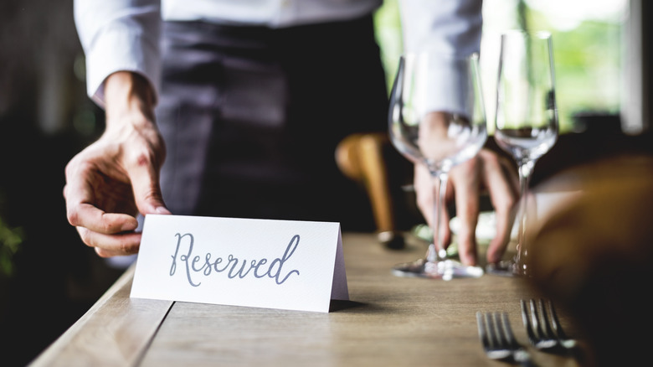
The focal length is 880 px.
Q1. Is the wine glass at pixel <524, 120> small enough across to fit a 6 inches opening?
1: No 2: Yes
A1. 2: Yes

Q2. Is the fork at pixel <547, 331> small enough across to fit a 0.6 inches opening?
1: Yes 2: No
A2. 2: No

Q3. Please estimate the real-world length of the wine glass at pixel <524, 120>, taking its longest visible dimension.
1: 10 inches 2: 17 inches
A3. 1: 10 inches

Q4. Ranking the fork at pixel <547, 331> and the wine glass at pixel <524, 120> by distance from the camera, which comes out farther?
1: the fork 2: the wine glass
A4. 2: the wine glass

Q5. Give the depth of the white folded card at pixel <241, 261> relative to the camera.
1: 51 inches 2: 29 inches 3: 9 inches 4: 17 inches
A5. 2: 29 inches

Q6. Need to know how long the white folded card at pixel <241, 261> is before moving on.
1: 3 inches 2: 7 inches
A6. 2: 7 inches

